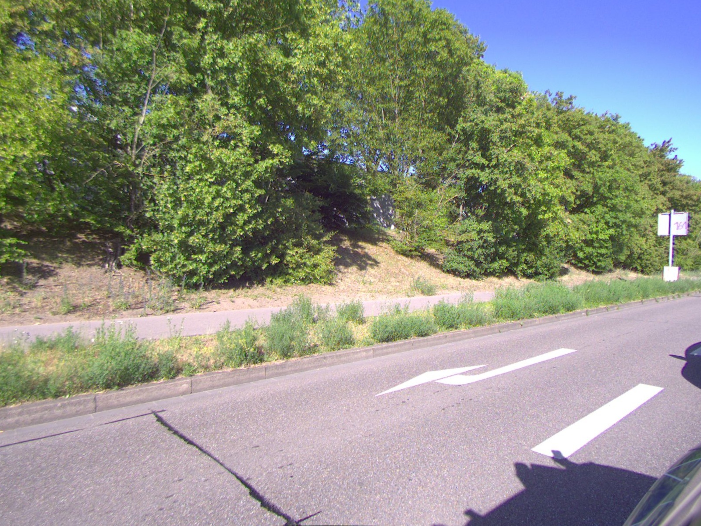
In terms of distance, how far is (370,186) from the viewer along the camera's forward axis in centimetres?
1671

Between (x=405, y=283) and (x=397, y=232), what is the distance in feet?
22.8

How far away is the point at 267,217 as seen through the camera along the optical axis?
11.3 m

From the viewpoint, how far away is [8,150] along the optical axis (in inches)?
293

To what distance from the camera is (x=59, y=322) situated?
727cm

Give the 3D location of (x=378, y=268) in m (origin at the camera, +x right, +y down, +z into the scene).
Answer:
(1.03, 0.19, 16.19)

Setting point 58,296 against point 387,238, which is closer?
point 58,296

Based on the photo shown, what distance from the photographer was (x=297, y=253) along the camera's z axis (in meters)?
13.0

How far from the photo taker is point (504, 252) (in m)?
19.9

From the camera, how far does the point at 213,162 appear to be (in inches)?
390

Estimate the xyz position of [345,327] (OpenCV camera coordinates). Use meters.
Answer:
(-0.09, 1.10, 7.78)

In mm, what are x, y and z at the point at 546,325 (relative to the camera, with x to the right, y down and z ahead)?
(4651, 1440, 10643)

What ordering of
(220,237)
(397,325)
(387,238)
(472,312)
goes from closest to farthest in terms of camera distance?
1. (397,325)
2. (472,312)
3. (220,237)
4. (387,238)

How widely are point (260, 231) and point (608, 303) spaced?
1146 cm

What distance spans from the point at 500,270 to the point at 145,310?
1732 centimetres

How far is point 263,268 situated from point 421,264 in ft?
25.8

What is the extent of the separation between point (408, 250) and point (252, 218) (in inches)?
362

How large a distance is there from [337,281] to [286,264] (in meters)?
1.73

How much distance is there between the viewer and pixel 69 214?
374 inches

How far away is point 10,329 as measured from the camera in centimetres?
663

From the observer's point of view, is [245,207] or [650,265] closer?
[245,207]

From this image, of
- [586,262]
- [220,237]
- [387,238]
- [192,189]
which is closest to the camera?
[220,237]

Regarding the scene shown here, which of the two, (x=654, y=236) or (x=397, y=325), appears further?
(x=654, y=236)
